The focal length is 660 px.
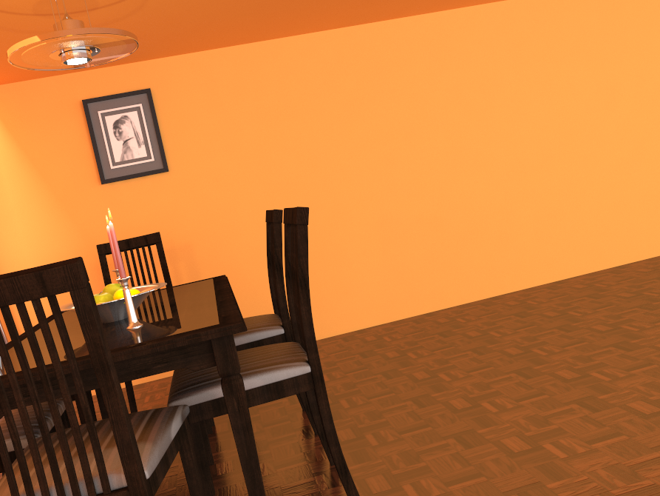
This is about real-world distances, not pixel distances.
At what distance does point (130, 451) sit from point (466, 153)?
10.2 ft

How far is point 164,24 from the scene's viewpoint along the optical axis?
296 cm

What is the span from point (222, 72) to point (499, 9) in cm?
169

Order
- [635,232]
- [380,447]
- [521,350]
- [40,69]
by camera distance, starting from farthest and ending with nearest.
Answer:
[635,232], [521,350], [40,69], [380,447]

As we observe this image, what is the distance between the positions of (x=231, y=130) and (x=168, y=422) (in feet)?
8.05

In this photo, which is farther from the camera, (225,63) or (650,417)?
(225,63)

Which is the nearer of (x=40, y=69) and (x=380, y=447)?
(x=380, y=447)

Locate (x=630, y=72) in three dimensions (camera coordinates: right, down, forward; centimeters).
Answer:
(185, -109, 407)

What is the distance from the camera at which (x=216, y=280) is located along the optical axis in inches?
98.6

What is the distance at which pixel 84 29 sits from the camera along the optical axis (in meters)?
2.07

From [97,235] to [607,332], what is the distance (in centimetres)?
257

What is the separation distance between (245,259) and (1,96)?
153 cm

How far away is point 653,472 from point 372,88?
267 centimetres

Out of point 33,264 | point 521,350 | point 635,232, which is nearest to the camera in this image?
point 521,350

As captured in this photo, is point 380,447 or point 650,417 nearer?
point 650,417

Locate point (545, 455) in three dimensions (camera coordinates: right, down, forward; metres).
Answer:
(0.59, 0.57, 1.80)

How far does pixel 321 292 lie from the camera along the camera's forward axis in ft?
12.4

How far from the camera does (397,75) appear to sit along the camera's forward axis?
3798 millimetres

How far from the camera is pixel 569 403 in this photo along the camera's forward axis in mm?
2121

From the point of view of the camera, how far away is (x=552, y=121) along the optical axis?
399 cm

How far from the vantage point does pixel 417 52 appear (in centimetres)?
382

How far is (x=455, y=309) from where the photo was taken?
385 cm

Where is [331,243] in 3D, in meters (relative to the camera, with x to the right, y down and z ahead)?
(0.01, -0.03, 3.77)
